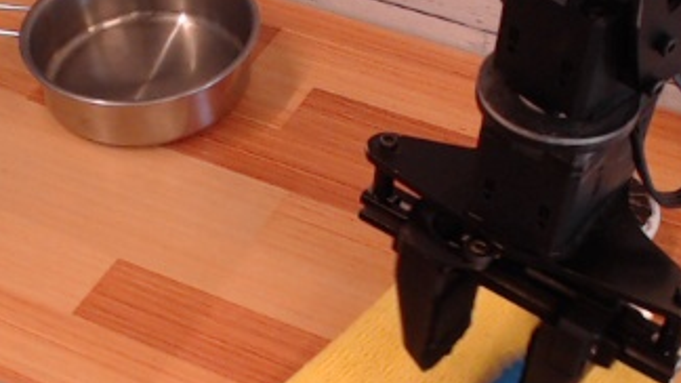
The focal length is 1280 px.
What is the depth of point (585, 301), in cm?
34.1
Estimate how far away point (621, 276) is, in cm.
33.0
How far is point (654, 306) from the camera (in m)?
0.324
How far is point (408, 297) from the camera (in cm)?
37.3
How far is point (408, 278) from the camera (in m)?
0.368
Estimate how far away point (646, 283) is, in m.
0.328
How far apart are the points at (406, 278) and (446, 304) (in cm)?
1.7
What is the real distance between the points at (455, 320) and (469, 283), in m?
0.014
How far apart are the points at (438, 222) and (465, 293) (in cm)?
3.6
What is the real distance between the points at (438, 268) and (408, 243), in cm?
1.1
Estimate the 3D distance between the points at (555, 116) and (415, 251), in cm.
7.2
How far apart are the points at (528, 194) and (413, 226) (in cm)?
4.6
